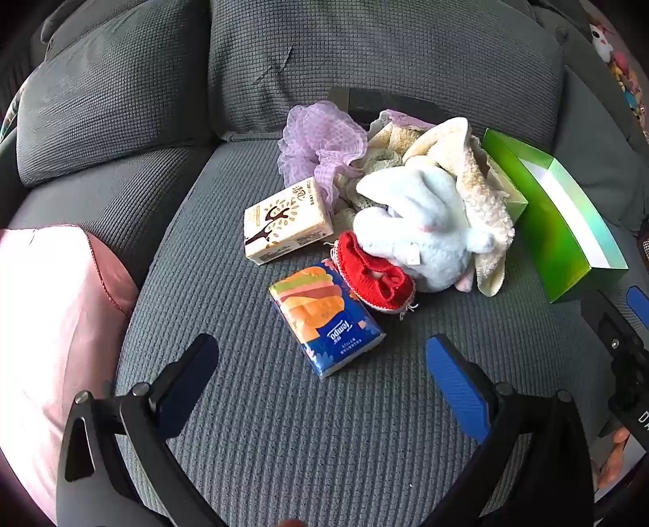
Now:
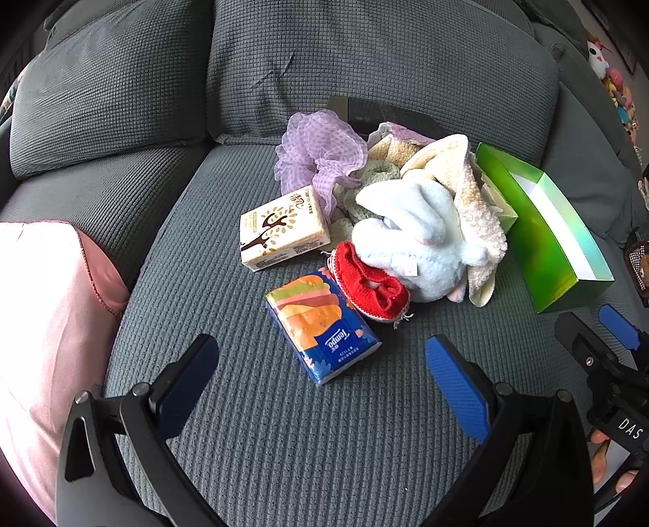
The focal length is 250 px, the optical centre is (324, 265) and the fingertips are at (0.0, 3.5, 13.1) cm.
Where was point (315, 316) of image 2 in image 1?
[318, 308]
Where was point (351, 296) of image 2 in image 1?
[355, 286]
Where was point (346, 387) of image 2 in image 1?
[350, 380]
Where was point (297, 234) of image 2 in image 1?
[299, 225]
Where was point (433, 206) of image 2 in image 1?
[435, 192]
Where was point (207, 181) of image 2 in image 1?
[213, 178]
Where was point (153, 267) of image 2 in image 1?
[161, 265]
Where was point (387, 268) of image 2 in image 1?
[389, 257]
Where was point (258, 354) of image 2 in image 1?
[262, 347]
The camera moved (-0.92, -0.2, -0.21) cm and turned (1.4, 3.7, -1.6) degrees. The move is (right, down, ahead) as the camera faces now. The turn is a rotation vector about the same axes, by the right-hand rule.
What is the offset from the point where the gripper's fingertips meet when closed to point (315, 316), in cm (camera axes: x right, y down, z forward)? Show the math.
Same point in image 1: (318, 308)
Lens distortion: small
With the camera's turn undone = (318, 308) rotated by (-1.4, -3.7, 1.6) degrees = (300, 314)
Shift in x = 300 - 315 = -15 px
Pixels from centre = 300 - 324 = -24 px
Depth = (focal length * move right - pixels from centre * move ahead) / shift = (250 * (-0.92) - (-24) * (-0.21)) / (-15) = (-230 - 5.04) / (-15) = -235.04 / (-15) = 15.7 cm
Right of the camera = (x - centre x) * depth / focal length = (315 - 324) * 15.7 / 250 = -0.6 cm
Down from the camera = (y - centre y) * depth / focal length = (316 - 265) * 15.7 / 250 = 3.2 cm
Offset = (right, down, depth) - fingertips = (-0.6, 3.2, 15.7) - (0.0, 3.5, 13.1) = (-0.6, -0.3, 2.6) cm
Is that point where the fingertips would close? no
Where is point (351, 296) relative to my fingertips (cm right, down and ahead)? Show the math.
Same point in image 1: (355, 286)
Lens distortion: small
With the camera's turn undone = (355, 286) rotated by (-1.4, -3.7, 1.6) degrees = (338, 293)
Shift in x = 338 - 351 = -13 px
Pixels from centre = 338 - 324 = 14 px
Depth = (focal length * move right - pixels from centre * move ahead) / shift = (250 * (-0.92) - 14 * (-0.21)) / (-13) = (-230 - (-2.94)) / (-13) = -227.06 / (-13) = 17.5 cm
Right of the camera = (x - centre x) * depth / focal length = (351 - 324) * 17.5 / 250 = 1.9 cm
Down from the camera = (y - centre y) * depth / focal length = (296 - 265) * 17.5 / 250 = 2.2 cm
Offset = (right, down, depth) - fingertips = (1.9, 2.2, 17.5) - (0.0, 3.5, 13.1) = (1.9, -1.3, 4.4) cm
Is that point where the fingertips would close? no
